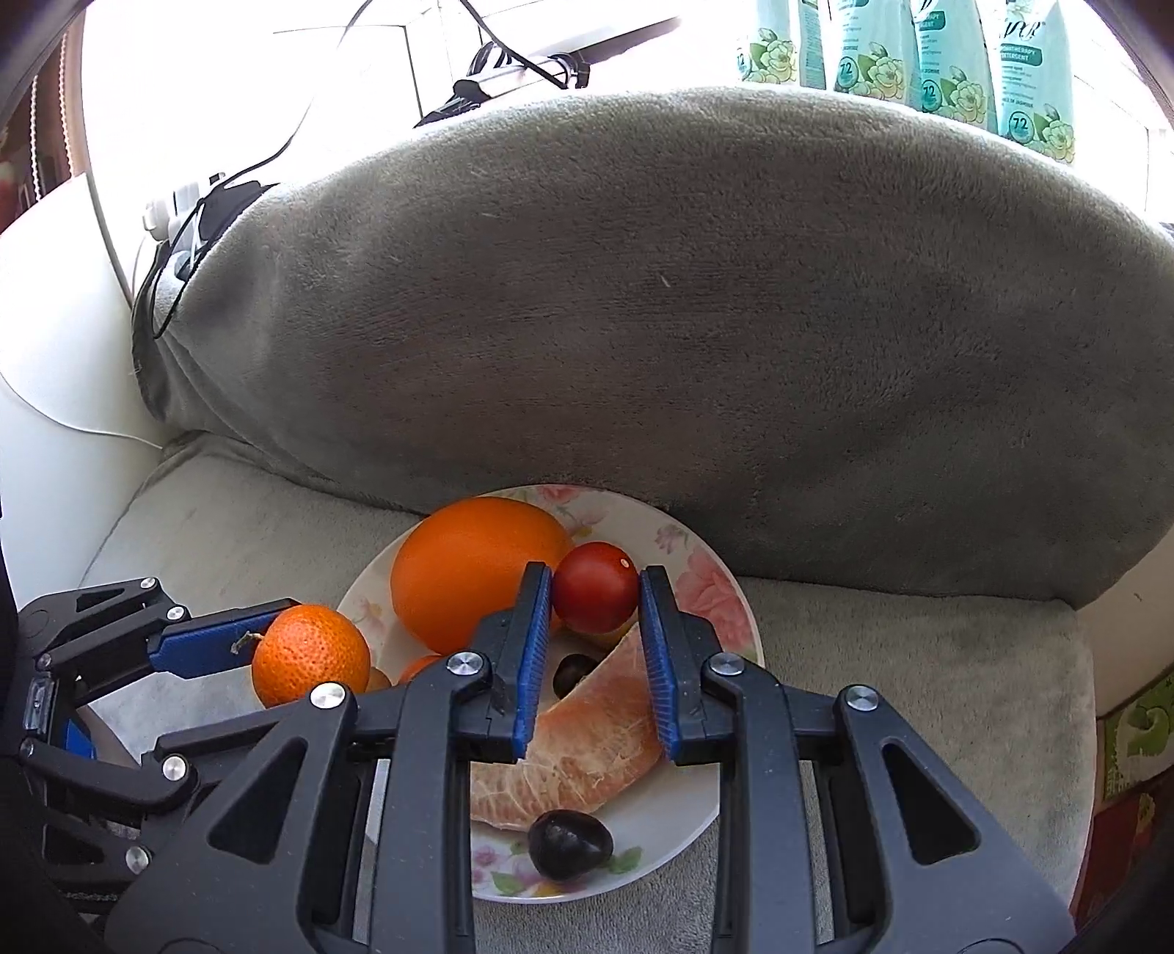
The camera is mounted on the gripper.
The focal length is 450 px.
The flowered white plate at column 670, row 806 is at a depth of 0.112 m.
From the viewpoint of this photo, the grey blanket roll at column 866, row 339 is 0.105 m away.
The span of the red cherry tomato at column 596, row 581 from edge to edge is 0.025 m.
